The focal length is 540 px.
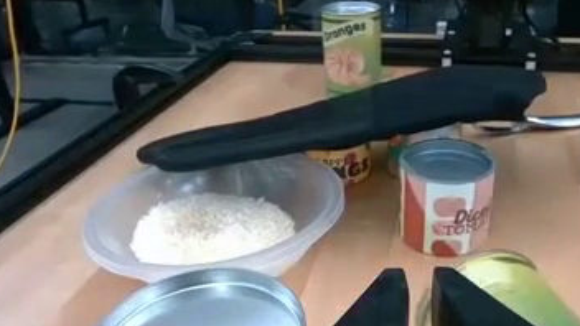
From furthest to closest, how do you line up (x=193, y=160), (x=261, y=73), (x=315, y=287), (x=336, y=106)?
(x=261, y=73), (x=336, y=106), (x=193, y=160), (x=315, y=287)

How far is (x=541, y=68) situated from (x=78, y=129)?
262.1 cm

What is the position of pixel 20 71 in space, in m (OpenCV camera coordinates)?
(-1.807, -0.612, 3.949)

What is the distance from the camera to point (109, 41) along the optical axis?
3959mm

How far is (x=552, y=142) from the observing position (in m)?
0.479

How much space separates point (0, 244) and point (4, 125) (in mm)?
2853

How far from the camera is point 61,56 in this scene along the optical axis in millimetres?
4028

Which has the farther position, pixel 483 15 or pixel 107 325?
pixel 483 15

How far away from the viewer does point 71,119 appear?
3047 millimetres

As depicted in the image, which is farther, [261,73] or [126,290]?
[261,73]

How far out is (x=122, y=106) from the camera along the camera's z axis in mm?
670

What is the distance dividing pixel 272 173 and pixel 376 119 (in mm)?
84

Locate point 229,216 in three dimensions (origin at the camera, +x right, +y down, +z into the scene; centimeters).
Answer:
(-4.1, 3.8, 38.3)

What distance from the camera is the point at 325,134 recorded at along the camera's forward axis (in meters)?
0.375

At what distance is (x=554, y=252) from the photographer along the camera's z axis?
334mm

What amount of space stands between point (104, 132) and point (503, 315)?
1.726ft

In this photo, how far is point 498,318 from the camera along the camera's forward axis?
0.075 m

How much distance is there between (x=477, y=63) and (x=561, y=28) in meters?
0.430

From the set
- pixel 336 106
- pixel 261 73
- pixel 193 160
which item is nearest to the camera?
pixel 193 160

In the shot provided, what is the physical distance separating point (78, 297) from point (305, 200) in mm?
155

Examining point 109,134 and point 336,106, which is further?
point 109,134

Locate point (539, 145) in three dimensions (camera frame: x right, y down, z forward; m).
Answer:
(0.234, -0.017, 0.474)

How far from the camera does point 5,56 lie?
10.538 ft
